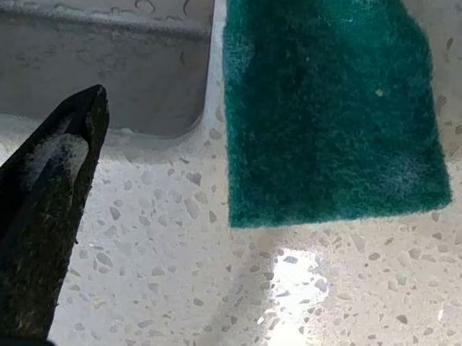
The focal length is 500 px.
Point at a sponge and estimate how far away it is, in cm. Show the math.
Pixel: (327, 84)
Edges: (224, 39), (423, 32)
Size in pixels = √((423 − 224)² + (39 − 32)²) = 199 px
Physical size ≈ 5.2 cm
Depth = focal length × physical size / size in pixels = 500 × 5.2 / 199 = 13.1 cm
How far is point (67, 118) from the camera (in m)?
0.106
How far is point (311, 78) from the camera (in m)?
0.131
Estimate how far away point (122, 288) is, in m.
0.157
